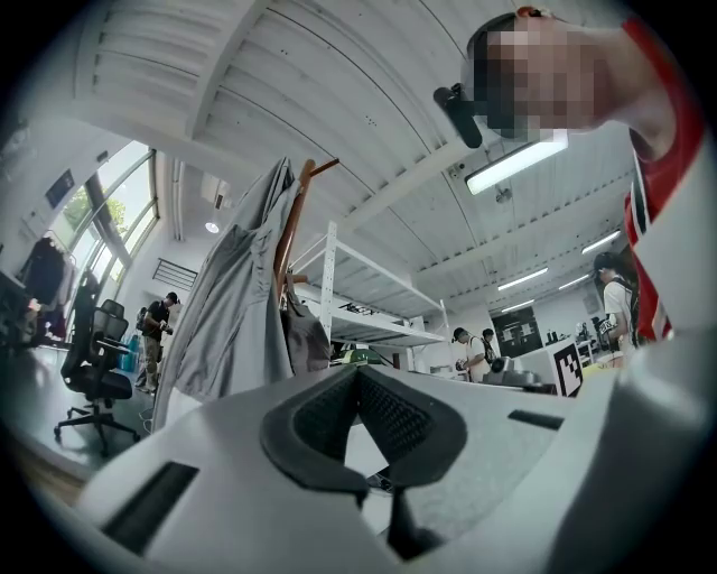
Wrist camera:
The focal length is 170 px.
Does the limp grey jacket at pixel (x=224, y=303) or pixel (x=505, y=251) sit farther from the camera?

Pixel (x=505, y=251).

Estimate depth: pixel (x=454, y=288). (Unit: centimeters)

410.5 cm.

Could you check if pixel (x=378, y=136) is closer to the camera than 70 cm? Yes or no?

No.

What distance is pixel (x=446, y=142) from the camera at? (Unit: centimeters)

118.9 cm.

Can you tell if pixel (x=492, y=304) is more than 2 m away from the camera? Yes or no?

Yes.

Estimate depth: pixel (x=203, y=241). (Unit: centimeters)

389.0 cm.

